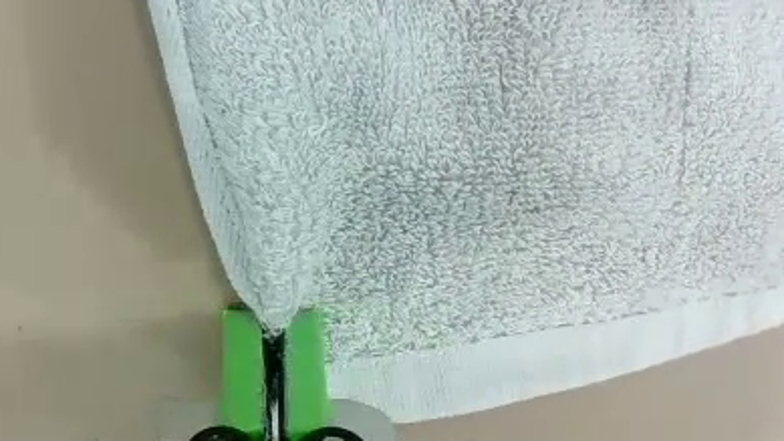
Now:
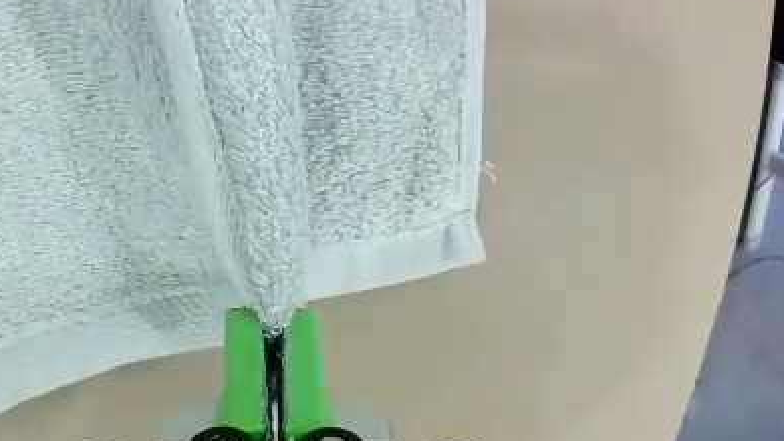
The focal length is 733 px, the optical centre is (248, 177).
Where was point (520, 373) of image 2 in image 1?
out of view
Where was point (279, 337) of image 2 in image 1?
on the gripper
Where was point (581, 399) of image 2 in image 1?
out of view
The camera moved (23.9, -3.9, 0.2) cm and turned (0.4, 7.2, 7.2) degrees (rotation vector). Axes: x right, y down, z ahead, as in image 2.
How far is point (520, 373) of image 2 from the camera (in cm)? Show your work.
Same point in image 1: out of view, so can't triangulate
Estimated depth ≈ 24.7 cm
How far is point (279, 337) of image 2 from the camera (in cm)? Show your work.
Same point in image 1: it moves with the camera, so can't triangulate
Estimated depth ≈ 14.0 cm
